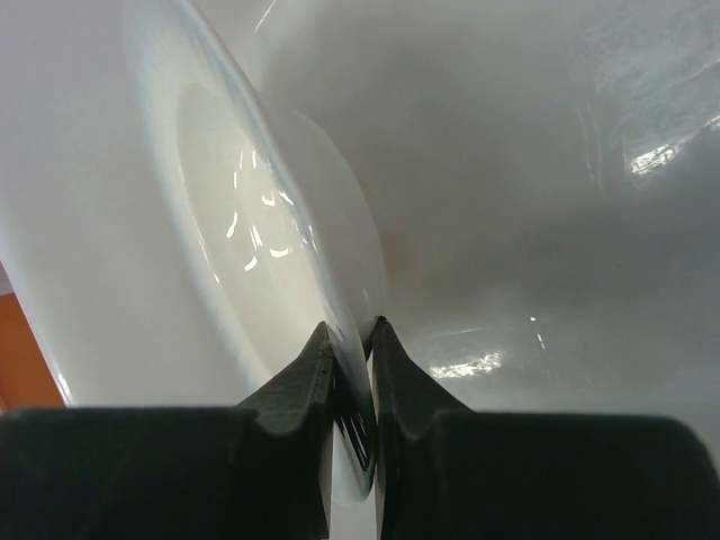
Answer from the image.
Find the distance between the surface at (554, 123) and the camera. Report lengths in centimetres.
13.6
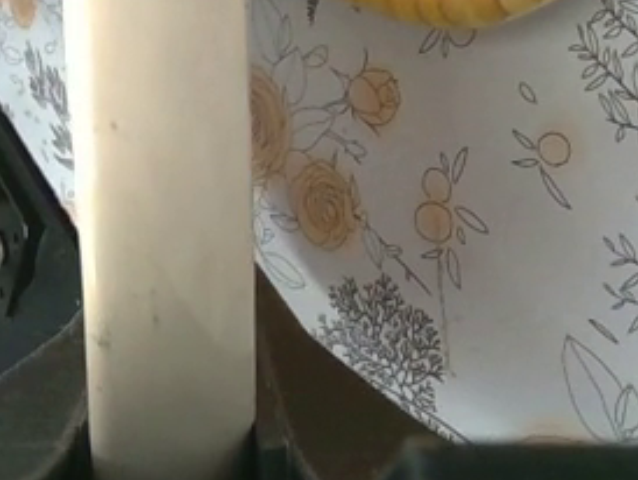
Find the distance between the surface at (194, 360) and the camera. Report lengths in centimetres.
7.5
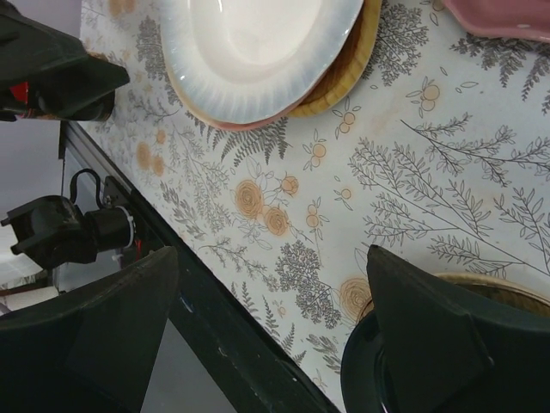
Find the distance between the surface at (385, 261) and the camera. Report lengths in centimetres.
12.4
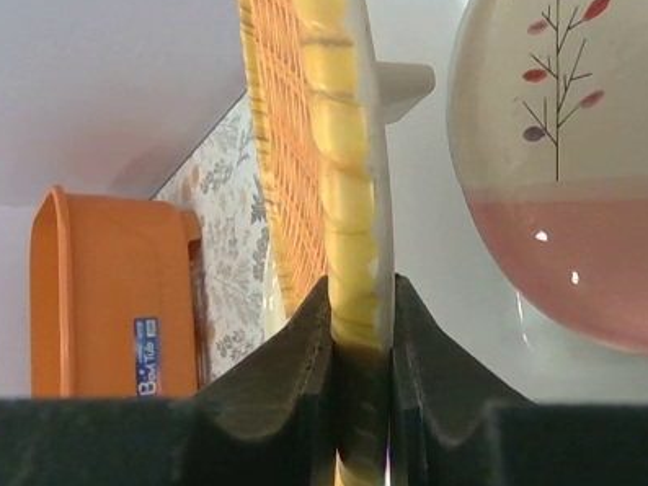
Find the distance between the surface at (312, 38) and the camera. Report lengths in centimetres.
9.2
